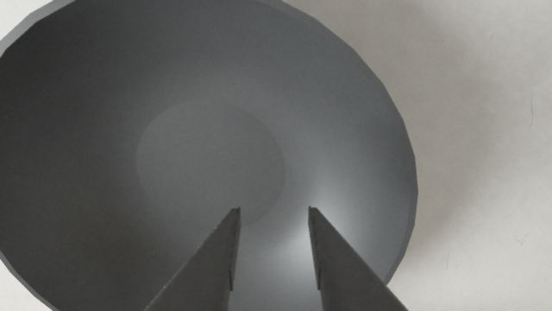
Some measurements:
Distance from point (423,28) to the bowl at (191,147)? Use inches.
About 5.0 inches
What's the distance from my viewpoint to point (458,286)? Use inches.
About 9.2 inches
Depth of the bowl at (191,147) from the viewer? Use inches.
About 7.5 inches
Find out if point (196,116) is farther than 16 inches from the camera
No
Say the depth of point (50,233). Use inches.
About 7.2 inches
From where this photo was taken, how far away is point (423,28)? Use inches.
About 6.5 inches
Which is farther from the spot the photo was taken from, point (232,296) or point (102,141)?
Point (232,296)
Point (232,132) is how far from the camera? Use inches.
About 7.3 inches
